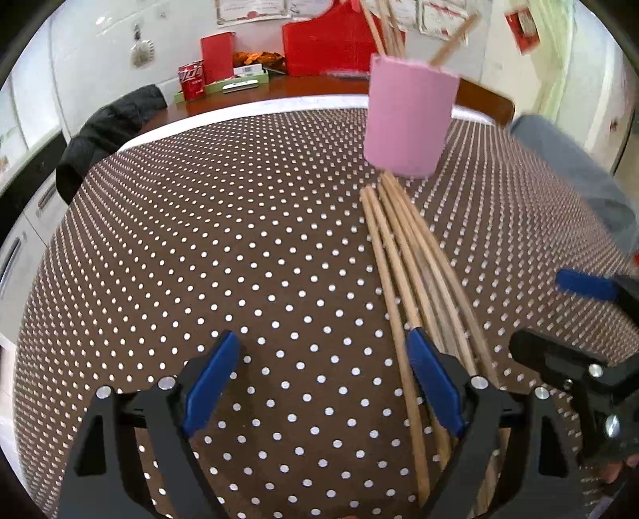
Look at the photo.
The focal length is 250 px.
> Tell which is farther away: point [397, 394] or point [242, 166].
Point [242, 166]
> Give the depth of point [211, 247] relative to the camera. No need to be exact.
Approx. 158 mm
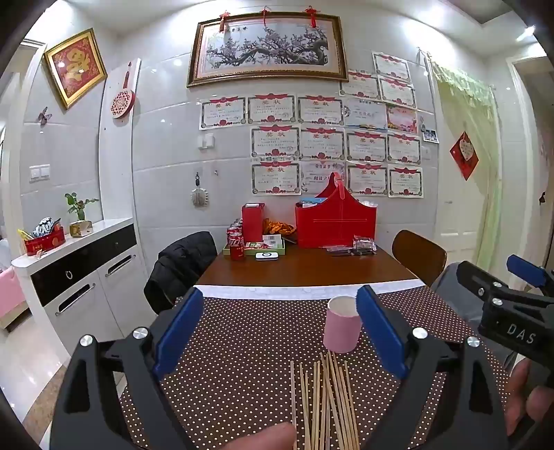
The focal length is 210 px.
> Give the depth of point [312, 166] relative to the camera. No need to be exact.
Approx. 1153 mm
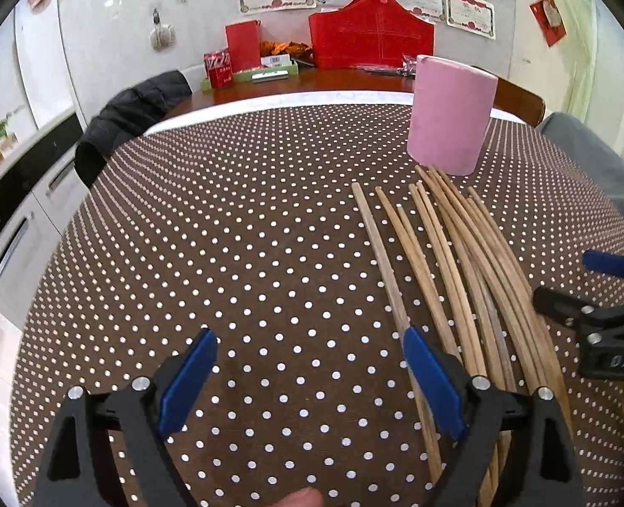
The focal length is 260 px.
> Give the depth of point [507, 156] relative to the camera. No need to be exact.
Approx. 261 mm
